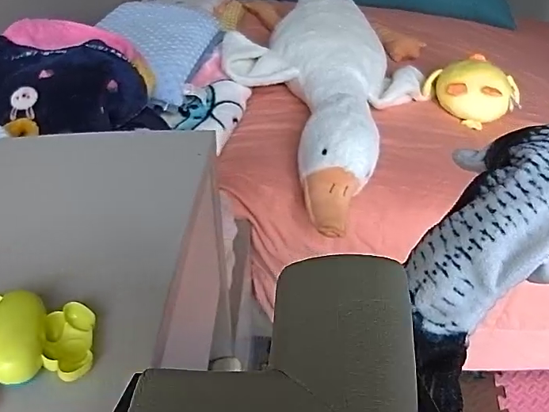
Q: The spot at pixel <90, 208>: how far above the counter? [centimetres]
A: It's 0 centimetres up.
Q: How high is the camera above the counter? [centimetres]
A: It's 21 centimetres up.
